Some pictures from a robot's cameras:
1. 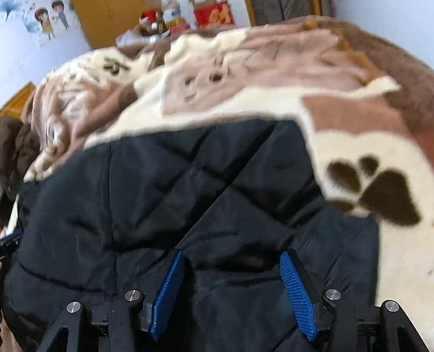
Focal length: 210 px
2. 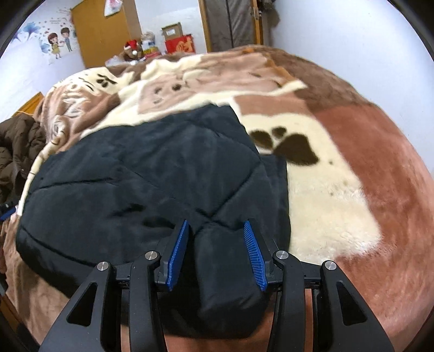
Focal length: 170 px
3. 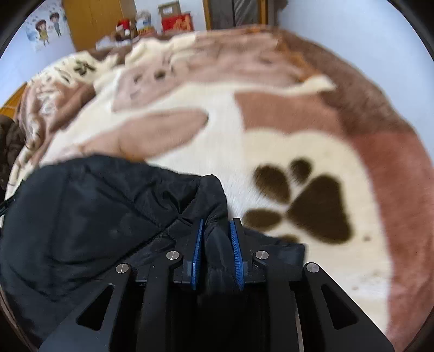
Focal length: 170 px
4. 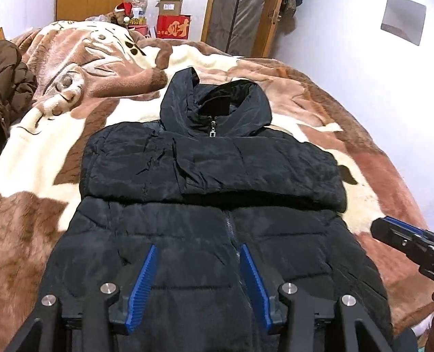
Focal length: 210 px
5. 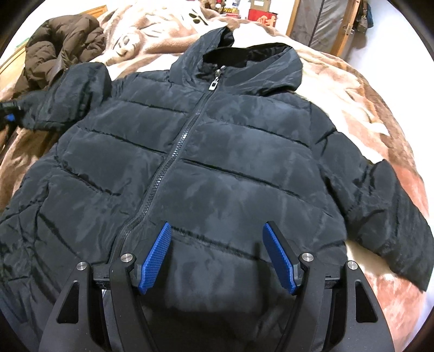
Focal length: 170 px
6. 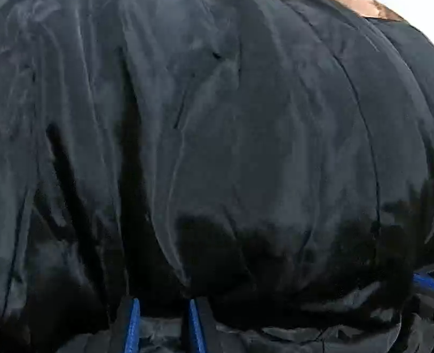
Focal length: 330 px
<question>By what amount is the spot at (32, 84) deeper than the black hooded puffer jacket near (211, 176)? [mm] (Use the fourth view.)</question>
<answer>88 millimetres.</answer>
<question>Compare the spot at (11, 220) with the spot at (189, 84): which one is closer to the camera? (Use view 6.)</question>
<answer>The spot at (11, 220).</answer>
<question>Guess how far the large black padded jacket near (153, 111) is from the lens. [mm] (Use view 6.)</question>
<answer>94 millimetres.</answer>
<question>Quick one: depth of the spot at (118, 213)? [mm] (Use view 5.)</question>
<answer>150 millimetres.</answer>
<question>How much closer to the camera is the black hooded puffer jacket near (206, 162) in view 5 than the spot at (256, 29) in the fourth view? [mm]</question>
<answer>2386 millimetres.</answer>
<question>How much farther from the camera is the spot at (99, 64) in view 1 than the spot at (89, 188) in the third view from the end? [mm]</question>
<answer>339 millimetres.</answer>
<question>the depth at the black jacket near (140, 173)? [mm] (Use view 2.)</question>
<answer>165 millimetres.</answer>
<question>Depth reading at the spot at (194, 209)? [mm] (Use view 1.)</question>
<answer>151 millimetres.</answer>
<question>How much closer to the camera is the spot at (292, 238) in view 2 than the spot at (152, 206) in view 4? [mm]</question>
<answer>125 millimetres.</answer>
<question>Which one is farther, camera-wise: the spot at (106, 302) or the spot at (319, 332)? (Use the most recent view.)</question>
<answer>The spot at (319, 332).</answer>
